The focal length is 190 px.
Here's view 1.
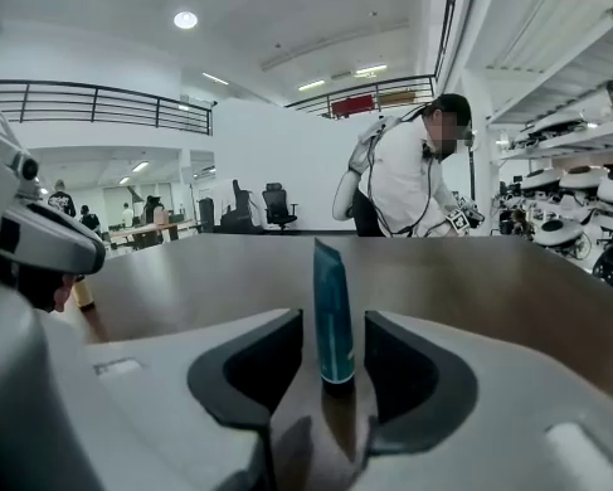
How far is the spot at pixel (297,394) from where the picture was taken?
0.12 metres

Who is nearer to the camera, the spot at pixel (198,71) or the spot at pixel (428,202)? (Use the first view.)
The spot at pixel (428,202)

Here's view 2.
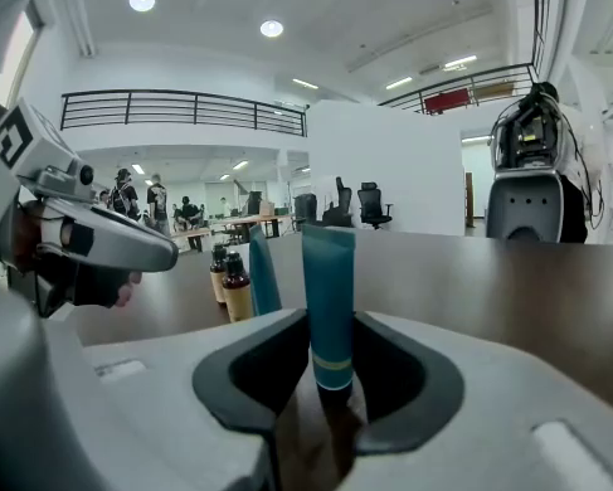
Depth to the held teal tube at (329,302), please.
0.09 metres

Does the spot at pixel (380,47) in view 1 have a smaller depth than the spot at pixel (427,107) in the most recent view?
No

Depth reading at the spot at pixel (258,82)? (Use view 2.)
4.05 metres

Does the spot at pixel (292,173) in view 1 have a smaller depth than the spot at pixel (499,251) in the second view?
No

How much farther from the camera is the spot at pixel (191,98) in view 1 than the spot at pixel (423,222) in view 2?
2.01 metres

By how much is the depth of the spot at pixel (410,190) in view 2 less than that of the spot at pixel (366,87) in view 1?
0.70 metres

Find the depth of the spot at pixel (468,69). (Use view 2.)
3.41 metres

